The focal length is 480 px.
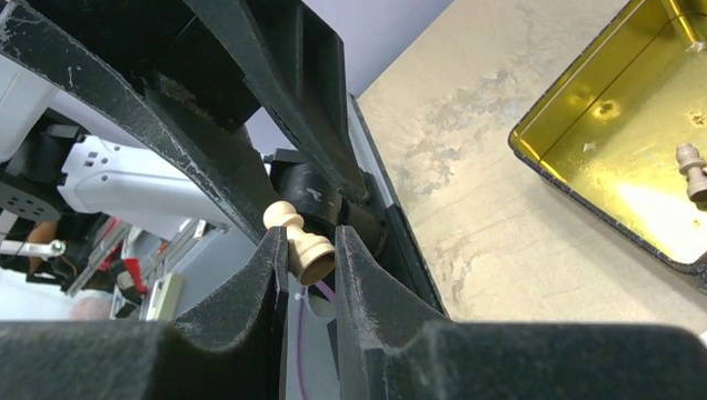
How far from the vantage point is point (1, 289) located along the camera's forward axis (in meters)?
2.485

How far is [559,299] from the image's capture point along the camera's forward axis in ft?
1.216

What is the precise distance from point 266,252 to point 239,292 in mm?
25

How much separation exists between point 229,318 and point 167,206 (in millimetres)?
399

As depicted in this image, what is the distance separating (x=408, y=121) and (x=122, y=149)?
328 millimetres

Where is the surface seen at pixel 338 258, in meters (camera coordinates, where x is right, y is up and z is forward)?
(-0.004, -0.014, 0.117)

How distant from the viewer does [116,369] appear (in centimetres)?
3.2

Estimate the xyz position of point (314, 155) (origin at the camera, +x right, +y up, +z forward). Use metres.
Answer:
(-0.013, 0.014, 0.152)

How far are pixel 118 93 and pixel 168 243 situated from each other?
0.906 m

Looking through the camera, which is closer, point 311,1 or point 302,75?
point 302,75

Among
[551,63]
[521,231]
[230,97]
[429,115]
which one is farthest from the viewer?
[429,115]

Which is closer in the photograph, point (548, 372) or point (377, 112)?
point (548, 372)

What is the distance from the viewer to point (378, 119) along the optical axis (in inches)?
25.54

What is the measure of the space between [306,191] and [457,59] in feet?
0.908

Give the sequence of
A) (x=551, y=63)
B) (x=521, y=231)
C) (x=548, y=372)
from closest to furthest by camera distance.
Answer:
1. (x=548, y=372)
2. (x=521, y=231)
3. (x=551, y=63)

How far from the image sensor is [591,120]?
0.411 m

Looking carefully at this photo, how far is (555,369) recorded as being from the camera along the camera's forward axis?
0.110 feet

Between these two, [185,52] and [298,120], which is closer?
[298,120]

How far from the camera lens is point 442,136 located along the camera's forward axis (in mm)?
542

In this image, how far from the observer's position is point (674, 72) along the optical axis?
1.252 feet

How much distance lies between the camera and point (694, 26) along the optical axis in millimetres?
383

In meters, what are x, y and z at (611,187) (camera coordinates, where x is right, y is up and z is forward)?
(0.194, 0.010, 0.377)
